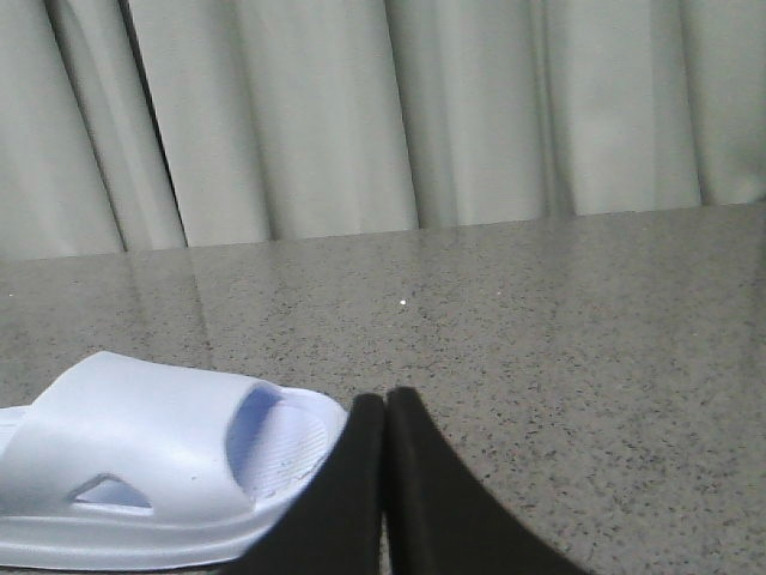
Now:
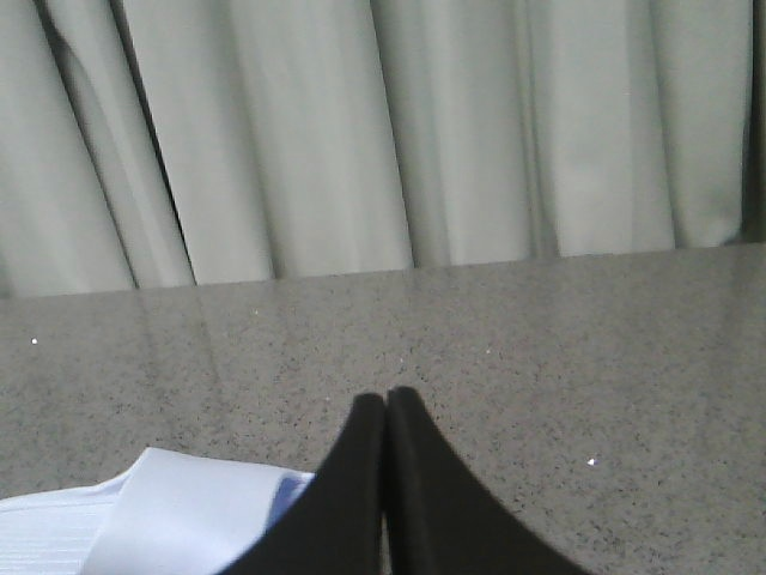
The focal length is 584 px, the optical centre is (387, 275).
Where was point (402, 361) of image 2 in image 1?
[404, 303]
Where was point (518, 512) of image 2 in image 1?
[535, 432]
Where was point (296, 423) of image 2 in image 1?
[282, 357]
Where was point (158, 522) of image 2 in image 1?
[100, 417]
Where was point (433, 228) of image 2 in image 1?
[440, 186]
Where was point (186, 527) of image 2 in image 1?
[133, 423]
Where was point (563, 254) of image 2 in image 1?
[579, 212]
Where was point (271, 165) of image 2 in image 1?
[268, 119]
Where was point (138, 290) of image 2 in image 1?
[126, 252]
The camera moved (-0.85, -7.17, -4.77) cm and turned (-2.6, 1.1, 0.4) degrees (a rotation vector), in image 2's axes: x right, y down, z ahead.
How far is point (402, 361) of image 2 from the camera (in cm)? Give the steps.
Match in image 1: (404, 303)
Lens distortion: small
With the camera's turn undone = (404, 303) rotated by (2.6, -1.1, -0.4) degrees = (393, 276)
Parallax in y = 276 - 361 = -85 px
Pixels from centre = 276 - 275 = 1 px
Depth = (focal length × move down - pixels from centre × move ahead) / parallax = (584 × (-7.17) - 1 × (-4.77)) / (-85) = (-4187.28 - (-4.77)) / (-85) = -4182.51 / (-85) = 49.2 cm
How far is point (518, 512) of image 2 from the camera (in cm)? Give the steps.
Match in image 1: (535, 432)
Lens distortion: small
With the camera's turn undone = (535, 432) rotated by (2.6, -1.1, -0.4) degrees = (523, 402)
Parallax in y = 402 - 512 = -110 px
Pixels from centre = 402 - 275 = 127 px
Depth = (focal length × move down - pixels from centre × move ahead) / parallax = (584 × (-7.17) - 127 × (-4.77)) / (-110) = (-4187.28 - (-605.79)) / (-110) = -3581.49 / (-110) = 32.6 cm
